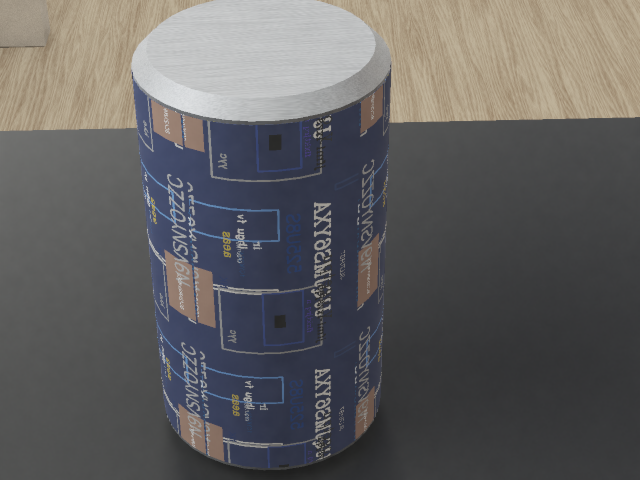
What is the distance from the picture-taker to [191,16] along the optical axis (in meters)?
0.34

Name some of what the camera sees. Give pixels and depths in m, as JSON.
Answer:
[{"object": "can", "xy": [266, 224], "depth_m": 0.315}]

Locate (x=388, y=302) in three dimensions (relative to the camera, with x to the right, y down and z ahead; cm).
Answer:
(2.3, 2.1, 43.3)

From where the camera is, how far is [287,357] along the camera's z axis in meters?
0.34

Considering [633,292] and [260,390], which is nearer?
[260,390]

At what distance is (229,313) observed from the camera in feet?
1.09

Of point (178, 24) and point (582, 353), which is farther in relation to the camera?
point (582, 353)

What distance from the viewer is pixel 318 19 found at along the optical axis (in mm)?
334

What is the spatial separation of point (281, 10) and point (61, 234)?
0.17m

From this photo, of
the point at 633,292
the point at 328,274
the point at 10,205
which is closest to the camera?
the point at 328,274

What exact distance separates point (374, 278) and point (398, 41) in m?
1.67

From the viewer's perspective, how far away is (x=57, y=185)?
1.623 ft

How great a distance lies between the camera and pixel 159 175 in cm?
32.1

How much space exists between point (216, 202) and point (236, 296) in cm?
2.9

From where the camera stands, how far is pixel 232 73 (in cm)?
30.9

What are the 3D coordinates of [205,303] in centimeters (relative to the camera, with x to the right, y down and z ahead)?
(-3.0, 1.7, 33.3)

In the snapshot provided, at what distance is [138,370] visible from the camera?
40.5cm

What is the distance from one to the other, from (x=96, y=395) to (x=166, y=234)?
0.286 ft
